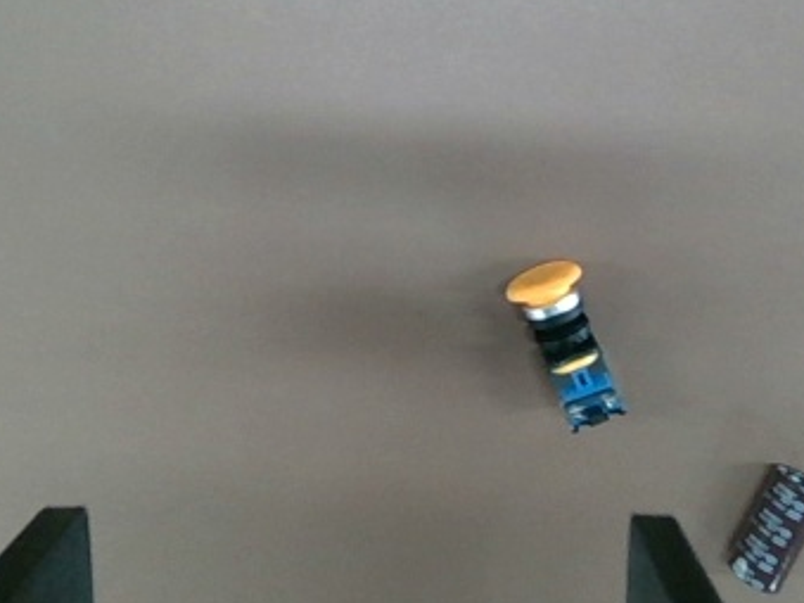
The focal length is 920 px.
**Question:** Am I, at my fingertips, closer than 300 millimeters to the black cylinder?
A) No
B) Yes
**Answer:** A)

